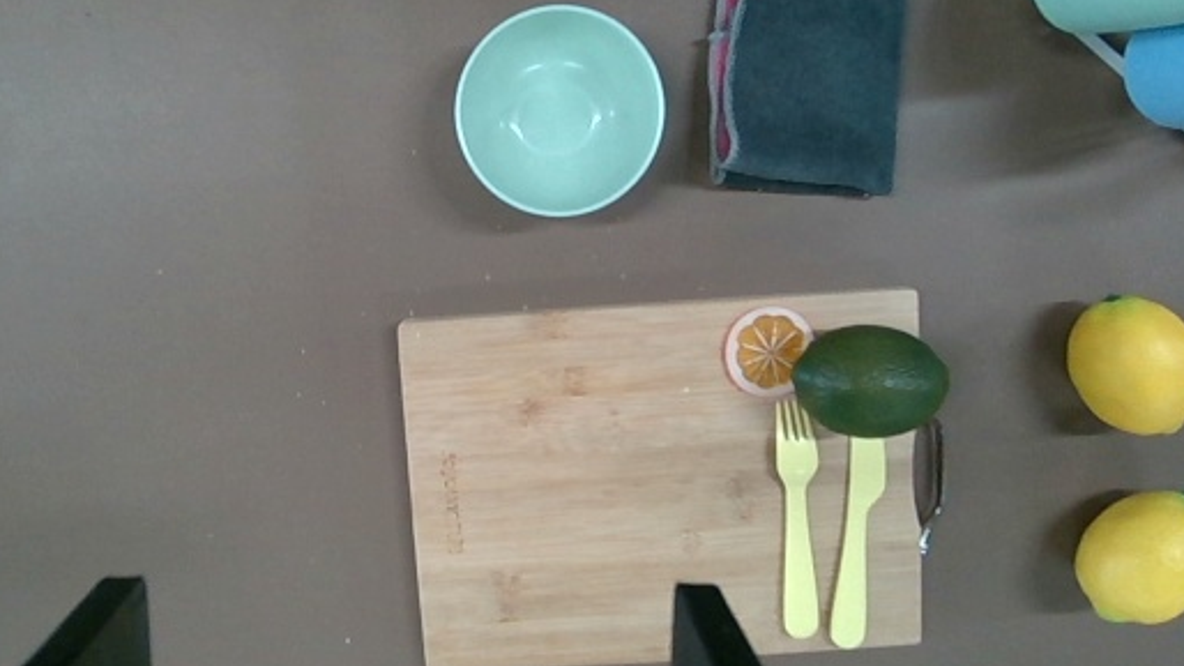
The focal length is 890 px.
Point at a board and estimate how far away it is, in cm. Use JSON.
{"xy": [657, 496], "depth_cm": 57.3}
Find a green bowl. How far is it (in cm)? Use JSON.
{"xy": [560, 111], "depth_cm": 55.1}
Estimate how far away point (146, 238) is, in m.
0.579
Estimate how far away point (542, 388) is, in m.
0.567
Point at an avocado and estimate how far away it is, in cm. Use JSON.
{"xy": [869, 381], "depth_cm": 50.2}
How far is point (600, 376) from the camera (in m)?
0.565
